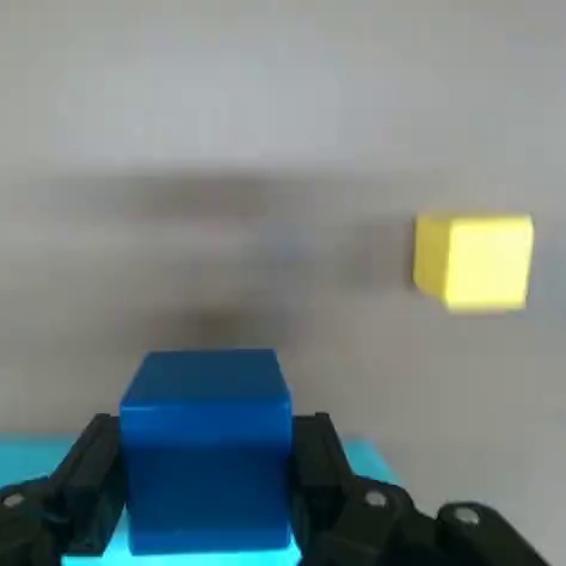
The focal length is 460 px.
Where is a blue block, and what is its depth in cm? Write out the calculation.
Pixel: (204, 447)
Opposite edges: (123, 454), (291, 448)
Span in pixels = √((291 − 123)² + (454 − 448)²) = 168 px
True span ≈ 4.3 cm
Depth = focal length × true span / span in pixels = 460 × 4.3 / 168 = 11.8 cm
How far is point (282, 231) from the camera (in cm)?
30.3
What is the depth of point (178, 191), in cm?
29.3
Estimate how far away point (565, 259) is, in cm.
32.0
